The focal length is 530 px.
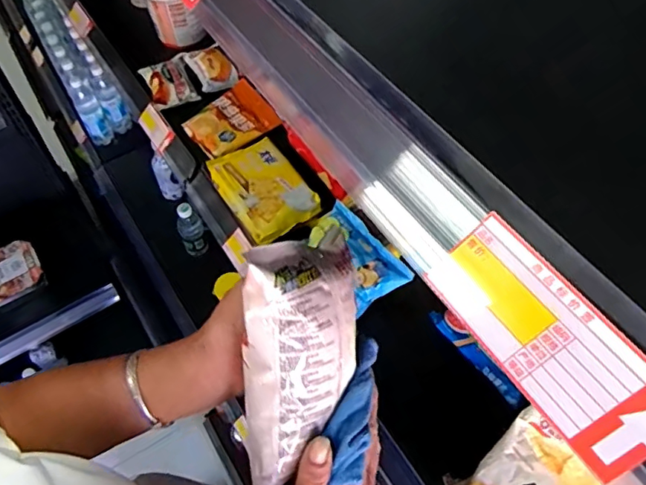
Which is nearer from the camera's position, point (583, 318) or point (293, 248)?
point (583, 318)

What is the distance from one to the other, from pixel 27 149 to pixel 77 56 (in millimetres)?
358

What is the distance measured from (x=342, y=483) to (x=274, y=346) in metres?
0.106

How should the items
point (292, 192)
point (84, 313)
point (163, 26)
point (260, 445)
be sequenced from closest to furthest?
point (260, 445)
point (292, 192)
point (163, 26)
point (84, 313)

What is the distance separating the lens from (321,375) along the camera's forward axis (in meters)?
0.362

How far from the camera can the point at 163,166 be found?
128.9 cm

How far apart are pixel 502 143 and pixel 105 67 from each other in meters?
1.228

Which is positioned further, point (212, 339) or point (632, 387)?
point (212, 339)

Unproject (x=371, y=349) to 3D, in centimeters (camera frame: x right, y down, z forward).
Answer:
(3.7, 8.3, 41.3)

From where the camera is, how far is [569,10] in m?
0.393

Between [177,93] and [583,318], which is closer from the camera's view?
[583,318]

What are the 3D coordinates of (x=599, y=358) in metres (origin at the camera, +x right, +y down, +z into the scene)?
(0.094, 0.040, 0.188)

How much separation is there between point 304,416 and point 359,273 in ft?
0.760

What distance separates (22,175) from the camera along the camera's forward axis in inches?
49.19

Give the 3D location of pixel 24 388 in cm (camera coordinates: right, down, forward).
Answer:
(-24.5, 12.0, 41.8)

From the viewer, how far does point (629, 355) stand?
0.603ft

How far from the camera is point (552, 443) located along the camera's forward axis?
481 millimetres

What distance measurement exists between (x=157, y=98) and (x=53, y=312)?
0.716 m

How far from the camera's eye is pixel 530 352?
0.198m

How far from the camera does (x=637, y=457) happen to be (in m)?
0.178

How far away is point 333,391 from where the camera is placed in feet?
1.226

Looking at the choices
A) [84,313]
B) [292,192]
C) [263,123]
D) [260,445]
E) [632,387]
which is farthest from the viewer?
[84,313]

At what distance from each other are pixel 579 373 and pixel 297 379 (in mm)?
201
